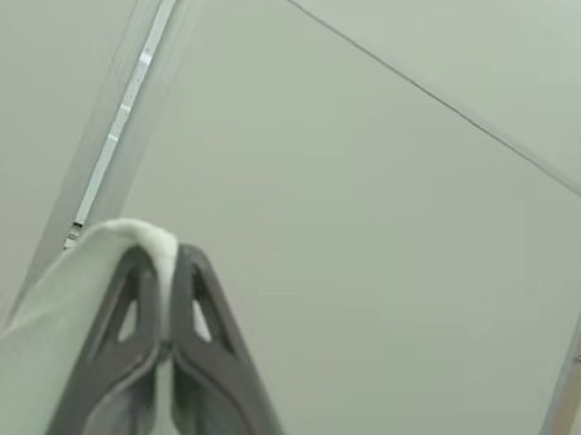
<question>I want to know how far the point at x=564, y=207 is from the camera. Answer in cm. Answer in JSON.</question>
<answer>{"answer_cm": 121.5}</answer>
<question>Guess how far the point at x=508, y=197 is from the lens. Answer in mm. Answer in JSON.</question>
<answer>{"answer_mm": 1131}</answer>
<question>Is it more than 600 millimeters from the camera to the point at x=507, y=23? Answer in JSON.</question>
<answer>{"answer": true}</answer>
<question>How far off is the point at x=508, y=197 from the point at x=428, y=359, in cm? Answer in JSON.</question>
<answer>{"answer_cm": 31.0}</answer>
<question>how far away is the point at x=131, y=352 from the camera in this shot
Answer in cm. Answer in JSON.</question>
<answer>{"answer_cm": 7.6}</answer>
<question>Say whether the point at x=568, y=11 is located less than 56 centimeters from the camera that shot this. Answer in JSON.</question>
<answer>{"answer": false}</answer>
